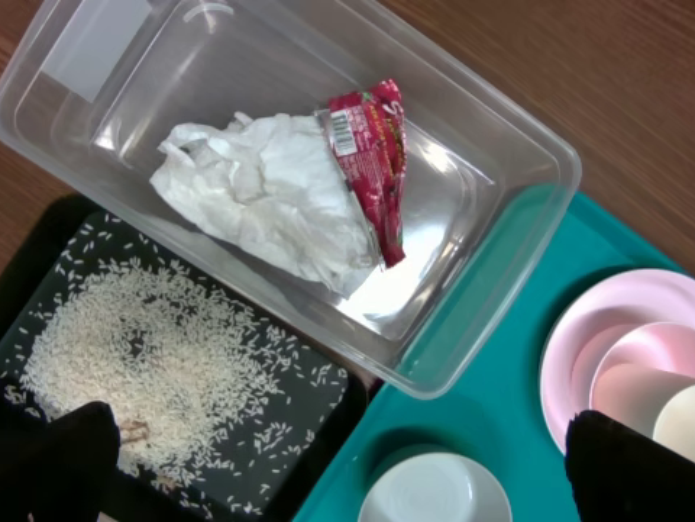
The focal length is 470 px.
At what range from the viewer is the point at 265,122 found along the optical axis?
0.339 m

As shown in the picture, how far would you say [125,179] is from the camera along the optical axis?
358 millimetres

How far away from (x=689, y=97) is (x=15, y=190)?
0.567m

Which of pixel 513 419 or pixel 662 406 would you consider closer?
pixel 662 406

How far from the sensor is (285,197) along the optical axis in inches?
13.59

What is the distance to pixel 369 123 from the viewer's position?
34.6 cm

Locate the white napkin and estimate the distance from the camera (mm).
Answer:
[265,196], 344 mm

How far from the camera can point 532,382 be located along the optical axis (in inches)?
15.93

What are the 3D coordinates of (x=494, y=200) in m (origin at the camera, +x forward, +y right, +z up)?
(0.390, 0.121, 0.050)

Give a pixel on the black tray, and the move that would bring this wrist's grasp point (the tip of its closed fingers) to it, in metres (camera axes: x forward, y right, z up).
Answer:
[18, 313], offset (0.265, -0.254, -0.007)

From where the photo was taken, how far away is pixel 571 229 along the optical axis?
0.402 m

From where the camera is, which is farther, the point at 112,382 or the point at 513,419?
the point at 513,419

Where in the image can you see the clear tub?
[488, 248]

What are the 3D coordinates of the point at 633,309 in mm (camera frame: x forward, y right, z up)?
(401, 245, -42)

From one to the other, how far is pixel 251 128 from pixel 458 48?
18.9cm

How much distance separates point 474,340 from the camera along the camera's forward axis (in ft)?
0.960

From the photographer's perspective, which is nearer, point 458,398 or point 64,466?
point 64,466

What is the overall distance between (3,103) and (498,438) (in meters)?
0.427

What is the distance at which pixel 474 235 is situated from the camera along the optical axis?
1.278ft

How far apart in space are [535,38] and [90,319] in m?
0.430
